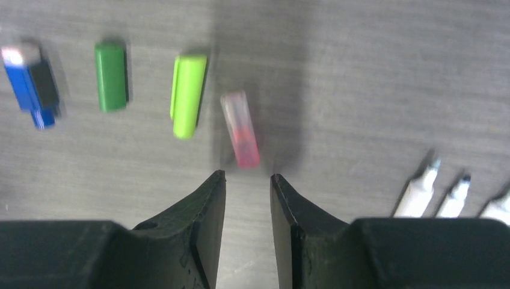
How big is the sideways gap from the hand to the green pen cap at (190,65), and which way? Tell me briefly. Answer: Maybe 0.024 m left.
What's the distance from my viewpoint to the green pen cap at (190,65)? Answer in a sentence. Answer: That's 0.112 m.
